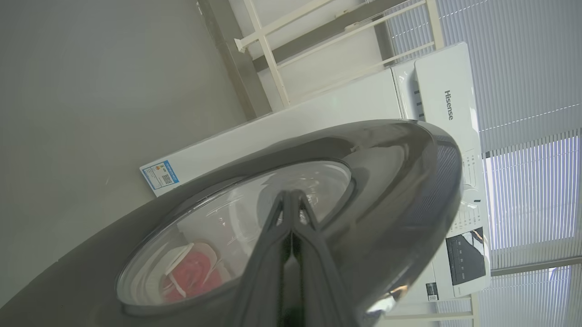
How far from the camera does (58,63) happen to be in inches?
19.73

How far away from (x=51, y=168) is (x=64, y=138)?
0.077 m

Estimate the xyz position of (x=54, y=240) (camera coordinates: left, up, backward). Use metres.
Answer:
(0.499, -0.171, -0.440)

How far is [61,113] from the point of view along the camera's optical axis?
49.6 cm

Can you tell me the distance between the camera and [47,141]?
1.511 ft

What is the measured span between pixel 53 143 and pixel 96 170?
10.4cm

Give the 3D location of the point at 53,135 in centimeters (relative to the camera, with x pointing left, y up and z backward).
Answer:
(53.8, 5.5, -47.5)

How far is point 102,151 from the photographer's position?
55.4 cm

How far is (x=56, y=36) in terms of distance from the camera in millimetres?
501

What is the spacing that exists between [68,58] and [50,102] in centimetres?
13.1

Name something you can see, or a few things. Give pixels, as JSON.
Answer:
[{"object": "washing machine door", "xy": [386, 181]}]

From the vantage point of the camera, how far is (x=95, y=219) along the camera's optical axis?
1.705 ft

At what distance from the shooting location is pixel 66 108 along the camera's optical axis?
0.507 m

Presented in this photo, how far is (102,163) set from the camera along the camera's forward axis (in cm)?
55.3
